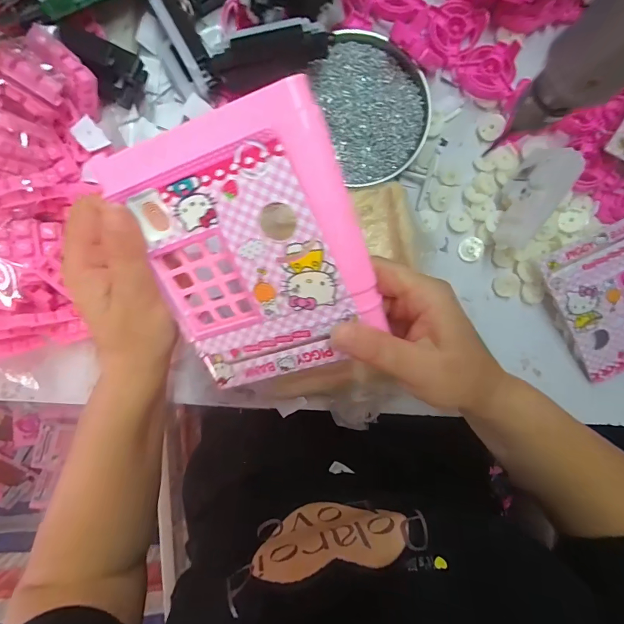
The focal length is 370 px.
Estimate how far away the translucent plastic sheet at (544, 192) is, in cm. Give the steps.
Edge pixels: (570, 147), (498, 248)
Real size ~ 11.4 cm
Size in the image = sqrt((570 - 498)**2 + (248 - 147)**2) = 124 px
Distance from the camera = focal length * real size / size in the image = 370 * 11.4 / 124 = 34.0 cm
